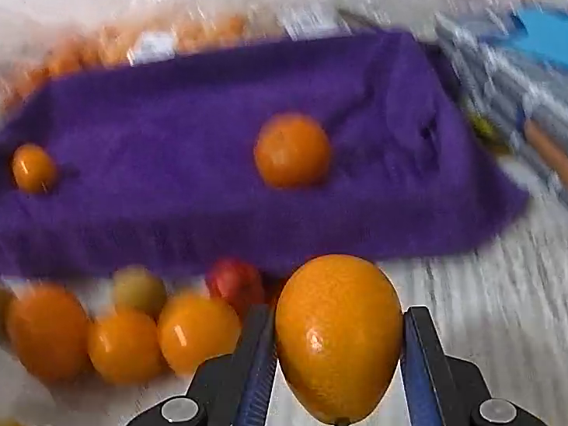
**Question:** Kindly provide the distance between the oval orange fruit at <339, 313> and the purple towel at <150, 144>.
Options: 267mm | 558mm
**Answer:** 267mm

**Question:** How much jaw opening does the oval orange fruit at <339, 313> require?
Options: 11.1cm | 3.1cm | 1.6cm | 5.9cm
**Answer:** 3.1cm

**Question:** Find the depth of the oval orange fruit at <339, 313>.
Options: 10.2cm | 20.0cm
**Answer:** 10.2cm

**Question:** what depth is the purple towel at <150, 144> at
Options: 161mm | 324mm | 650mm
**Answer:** 324mm

